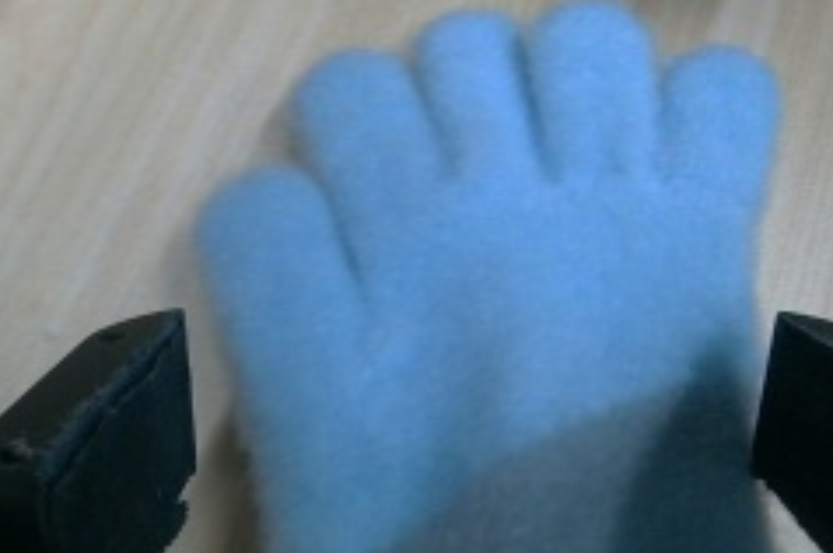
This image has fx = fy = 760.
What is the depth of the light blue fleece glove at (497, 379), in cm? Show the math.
True size ≈ 6.9 cm
Edges: (240, 399), (753, 361)
Apparent size = √((753 - 240)² + (399 - 361)²) = 514 px
Depth = focal length · true size / apparent size = 760 · 6.9 / 514 = 10.2 cm
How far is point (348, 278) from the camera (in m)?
0.103
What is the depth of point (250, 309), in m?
0.099
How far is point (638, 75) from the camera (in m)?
0.127
